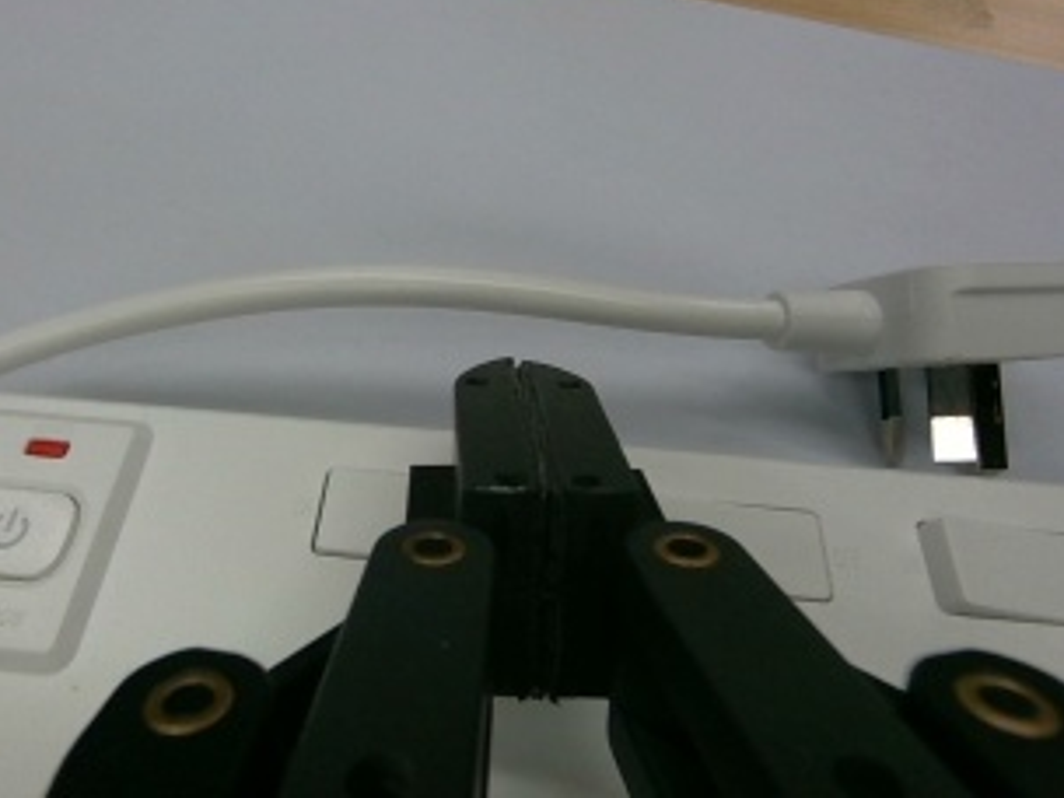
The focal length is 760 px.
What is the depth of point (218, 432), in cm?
12.0
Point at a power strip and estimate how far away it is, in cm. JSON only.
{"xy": [124, 533], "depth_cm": 11.0}
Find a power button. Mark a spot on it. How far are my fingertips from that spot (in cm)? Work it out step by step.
Where the fingertips would meet: at (510, 421), depth ≈ 11.2 cm
Power button: at (12, 526), depth ≈ 11.0 cm
Ahead = object depth - fingertip depth = 11.0 - 11.2 = -0.2 cm
Right of the fingertips ≈ -7.2 cm
Down from the fingertips ≈ 1.5 cm
Total distance = sqrt(ahead^2 + right^2 + down^2) = sqrt((-0.2)^2 + (-7.2)^2 + 1.5^2) = 7.4 cm
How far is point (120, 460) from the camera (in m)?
0.12
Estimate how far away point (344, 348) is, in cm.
16.1
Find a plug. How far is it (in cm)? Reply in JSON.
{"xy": [974, 316], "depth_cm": 12.3}
